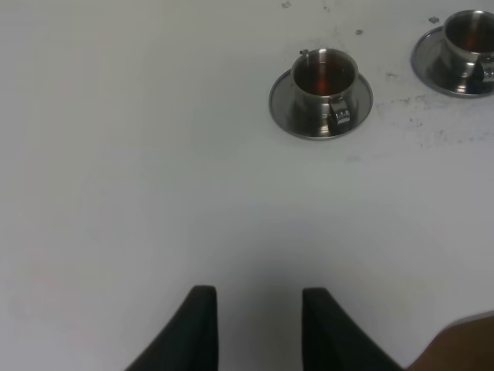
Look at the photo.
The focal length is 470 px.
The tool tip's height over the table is 22.8 cm.
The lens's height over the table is 34.8 cm.
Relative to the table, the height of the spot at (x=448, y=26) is 3.7 cm.
